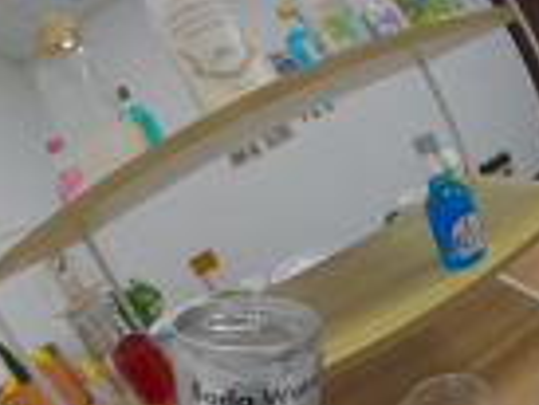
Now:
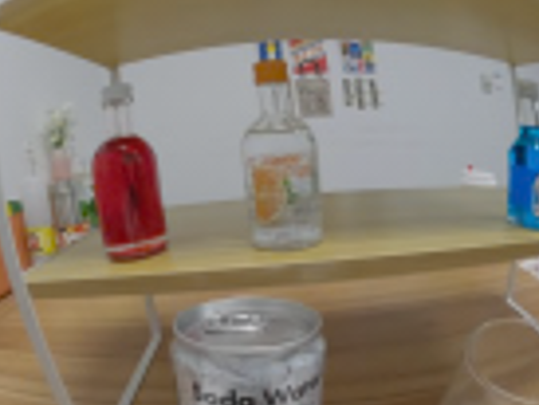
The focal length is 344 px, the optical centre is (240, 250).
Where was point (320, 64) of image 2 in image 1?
hidden
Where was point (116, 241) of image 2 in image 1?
[151, 402]
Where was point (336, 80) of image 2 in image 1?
hidden
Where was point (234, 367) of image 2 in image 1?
moved
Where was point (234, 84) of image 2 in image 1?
hidden
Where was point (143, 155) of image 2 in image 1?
[145, 345]
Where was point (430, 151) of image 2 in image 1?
[397, 128]
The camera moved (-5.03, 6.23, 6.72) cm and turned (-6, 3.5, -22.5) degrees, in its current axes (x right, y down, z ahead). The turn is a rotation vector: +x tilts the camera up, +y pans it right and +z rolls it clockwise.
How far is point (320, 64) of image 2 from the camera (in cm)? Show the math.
Same point in image 1: hidden, so can't triangulate
Depth ≈ 172.7 cm
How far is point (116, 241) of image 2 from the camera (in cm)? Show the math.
Same point in image 1: (151, 402)
Lens distortion: too large to triangulate
Depth ≈ 18.2 cm
